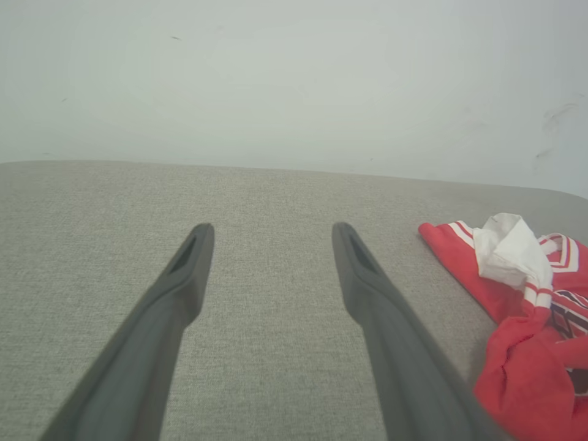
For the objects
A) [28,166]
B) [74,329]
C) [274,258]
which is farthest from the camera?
[28,166]

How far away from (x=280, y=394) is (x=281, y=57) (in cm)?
52.4

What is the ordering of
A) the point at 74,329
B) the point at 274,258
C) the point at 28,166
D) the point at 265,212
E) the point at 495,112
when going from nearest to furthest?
the point at 74,329 < the point at 274,258 < the point at 265,212 < the point at 28,166 < the point at 495,112

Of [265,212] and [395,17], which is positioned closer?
[265,212]

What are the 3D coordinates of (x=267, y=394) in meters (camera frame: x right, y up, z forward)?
(-0.017, -0.109, 0.189)

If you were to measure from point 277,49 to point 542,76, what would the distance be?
56.2 cm

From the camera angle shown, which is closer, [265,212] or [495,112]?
[265,212]

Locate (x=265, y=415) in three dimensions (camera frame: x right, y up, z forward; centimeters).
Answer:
(-1.7, -11.7, 18.1)

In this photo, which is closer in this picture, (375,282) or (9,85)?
(375,282)

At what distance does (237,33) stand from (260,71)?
7.2 cm

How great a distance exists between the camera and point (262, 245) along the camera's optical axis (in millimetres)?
295

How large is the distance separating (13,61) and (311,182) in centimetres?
54.9

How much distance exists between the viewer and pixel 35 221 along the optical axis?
11.20 inches

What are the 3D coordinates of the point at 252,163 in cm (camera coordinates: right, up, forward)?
(-9.0, 12.2, 63.0)

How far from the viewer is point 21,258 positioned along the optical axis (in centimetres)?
24.4

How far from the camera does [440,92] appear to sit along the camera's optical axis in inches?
23.79

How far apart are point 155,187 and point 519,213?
0.511 m

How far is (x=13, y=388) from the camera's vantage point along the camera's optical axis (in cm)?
16.7

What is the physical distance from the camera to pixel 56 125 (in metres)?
0.532

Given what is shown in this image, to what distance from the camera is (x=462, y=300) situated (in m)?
0.274

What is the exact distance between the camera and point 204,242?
93mm

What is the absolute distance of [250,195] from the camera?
1.239ft

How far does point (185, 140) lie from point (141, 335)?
1.908 feet
